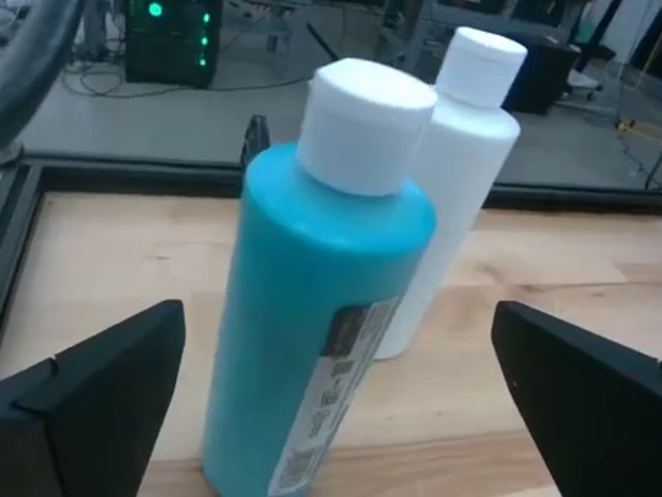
(1) Check whether the teal bottle sits less than 2.1 cm away from the jaw tips. Return JSON.
Solution: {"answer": true}
